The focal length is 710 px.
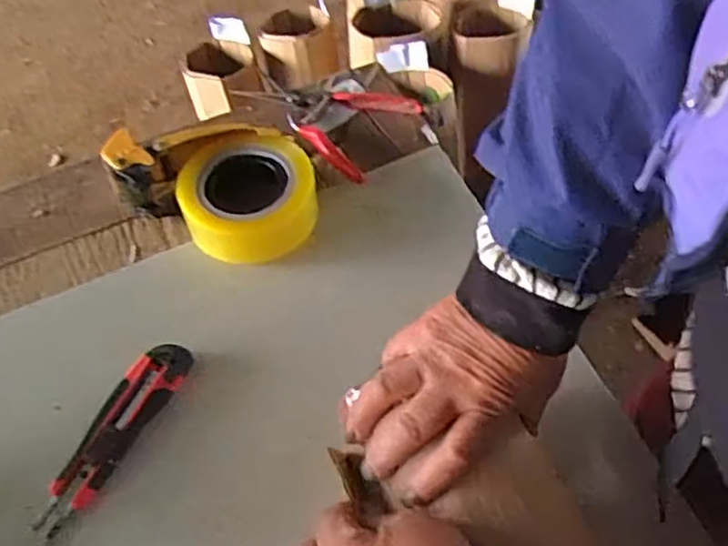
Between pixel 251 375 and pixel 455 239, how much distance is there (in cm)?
22.9

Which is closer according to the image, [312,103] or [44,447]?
[44,447]

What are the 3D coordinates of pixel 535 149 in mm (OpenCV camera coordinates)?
(92, -66, 378)

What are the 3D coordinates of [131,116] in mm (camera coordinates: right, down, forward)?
(-574, -388, 1744)

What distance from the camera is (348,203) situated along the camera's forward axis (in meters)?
0.67

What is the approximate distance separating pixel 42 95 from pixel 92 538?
150.0 cm

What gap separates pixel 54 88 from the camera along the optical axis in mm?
1743

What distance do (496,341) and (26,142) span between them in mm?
1539

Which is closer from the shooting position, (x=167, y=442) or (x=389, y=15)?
(x=167, y=442)

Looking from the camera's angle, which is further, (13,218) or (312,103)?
(312,103)

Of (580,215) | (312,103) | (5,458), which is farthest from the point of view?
(312,103)

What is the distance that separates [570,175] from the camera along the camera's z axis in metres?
0.37

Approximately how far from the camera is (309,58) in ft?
3.94

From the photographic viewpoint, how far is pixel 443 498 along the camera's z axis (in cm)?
42.8

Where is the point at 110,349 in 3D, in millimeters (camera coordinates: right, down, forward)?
(-208, 63, 581)

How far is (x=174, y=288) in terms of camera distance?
608 mm

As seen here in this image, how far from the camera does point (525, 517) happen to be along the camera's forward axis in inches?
17.47

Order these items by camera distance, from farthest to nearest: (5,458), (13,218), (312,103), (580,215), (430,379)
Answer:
(312,103) > (13,218) > (5,458) > (430,379) > (580,215)

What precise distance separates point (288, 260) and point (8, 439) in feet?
0.87

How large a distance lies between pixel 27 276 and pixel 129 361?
143mm

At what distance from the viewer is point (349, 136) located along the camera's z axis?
2.400ft

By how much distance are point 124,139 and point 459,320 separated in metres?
0.36

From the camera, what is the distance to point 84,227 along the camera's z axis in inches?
26.14
